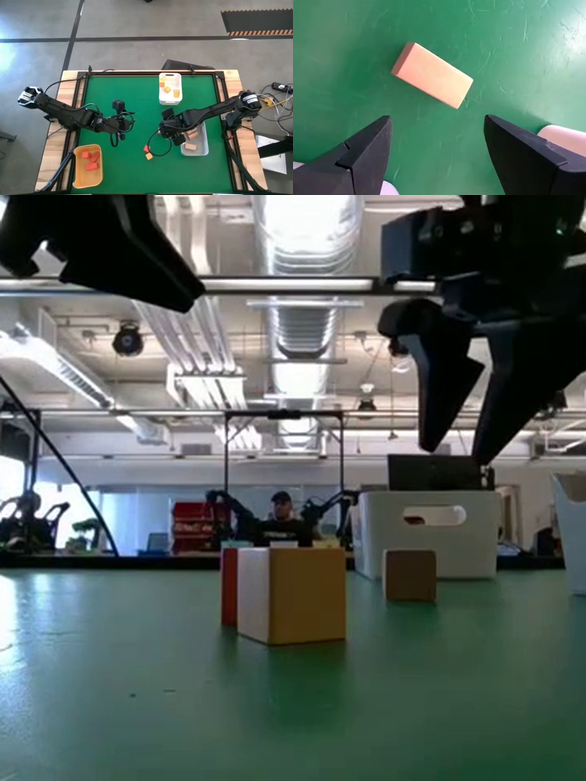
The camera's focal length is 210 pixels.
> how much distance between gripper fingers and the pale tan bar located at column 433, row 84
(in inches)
approx 2.6 inches
